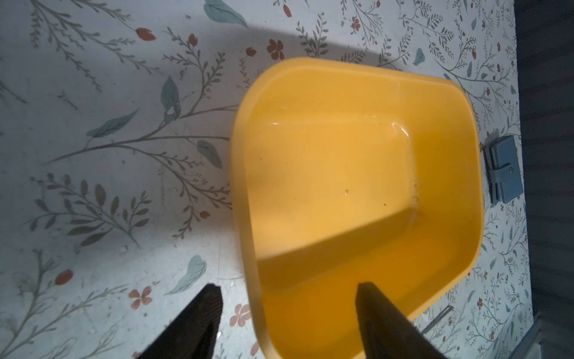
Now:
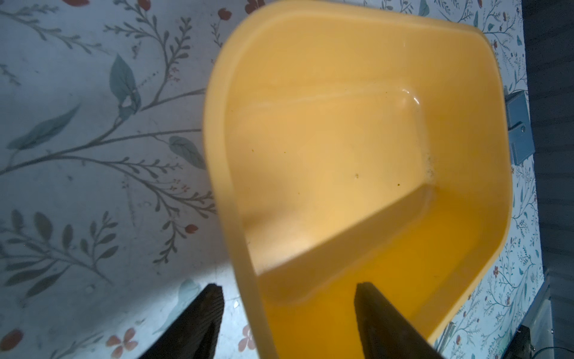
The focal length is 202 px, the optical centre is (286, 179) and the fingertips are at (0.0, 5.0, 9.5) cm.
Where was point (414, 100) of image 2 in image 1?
[404, 133]
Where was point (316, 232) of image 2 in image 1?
[306, 235]
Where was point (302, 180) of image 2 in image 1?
[299, 188]
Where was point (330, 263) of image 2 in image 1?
[316, 263]
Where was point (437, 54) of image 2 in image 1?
[420, 98]
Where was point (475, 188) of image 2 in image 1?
[451, 215]
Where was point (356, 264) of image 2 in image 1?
[339, 268]
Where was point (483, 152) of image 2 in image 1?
[459, 184]
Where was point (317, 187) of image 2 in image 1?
[311, 196]
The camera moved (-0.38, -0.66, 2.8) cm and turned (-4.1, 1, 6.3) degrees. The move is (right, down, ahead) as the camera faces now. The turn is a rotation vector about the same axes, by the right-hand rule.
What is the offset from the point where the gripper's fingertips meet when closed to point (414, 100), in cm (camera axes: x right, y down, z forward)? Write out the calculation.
Match in image 1: (404, 133)
Lens distortion: small
With the camera's turn undone = (404, 133) rotated by (4.1, -1, -6.3) degrees = (395, 105)
Parallax in x = 395 − 414 = -19 px
Pixels from centre = 395 − 286 = 109 px
Depth = (focal length × move right − pixels from centre × move ahead) ÷ parallax = (202 × (-0.38) − 109 × 2.8) ÷ (-19) = (-76.76 − 305.2) ÷ (-19) = -381.96 ÷ (-19) = 20.1 cm
Right of the camera ≈ 12.8 cm
Down from the camera ≈ -7.4 cm
From the fingertips = (right, down, depth) − fingertips = (12.8, -7.4, 20.1) − (0.0, 5.0, 9.5) = (12.8, -12.4, 10.6) cm
Between the fingers? no
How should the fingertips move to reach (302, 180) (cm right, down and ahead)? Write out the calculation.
Match in image 1: (299, 188)
Lens distortion: small
With the camera's turn undone = (299, 188) rotated by (4.1, -1, -6.3) degrees = (296, 172)
Parallax in y = 172 − 180 = -8 px, too small to triangulate
Depth by eye ≈ 14.1 cm
Right of the camera = (x − centre x) × depth ÷ focal length = (302 − 286) × 14.1 ÷ 202 = 1.1 cm
Down from the camera = (y − centre y) × depth ÷ focal length = (180 − 179) × 14.1 ÷ 202 = 0.1 cm
From the fingertips = (right, down, depth) − fingertips = (1.1, 0.1, 14.1) − (0.0, 5.0, 9.5) = (1.1, -4.9, 4.6) cm
Between the fingers? no
